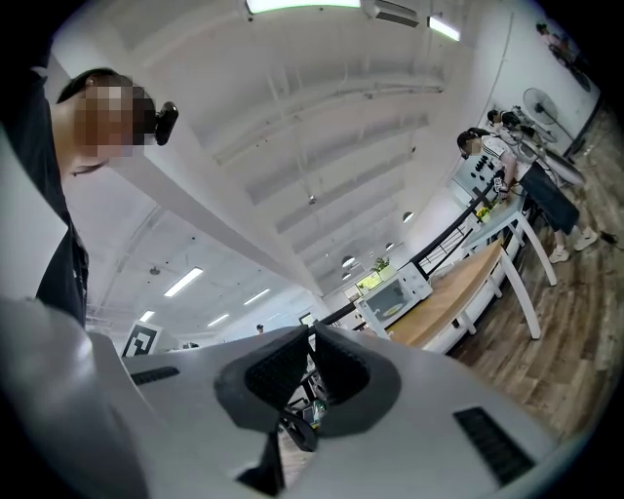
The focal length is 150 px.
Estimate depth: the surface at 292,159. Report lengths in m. 2.51
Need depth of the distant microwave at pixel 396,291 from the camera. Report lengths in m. 0.93
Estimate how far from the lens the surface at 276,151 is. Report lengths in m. 2.22
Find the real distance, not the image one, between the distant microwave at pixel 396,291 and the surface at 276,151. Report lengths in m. 2.68
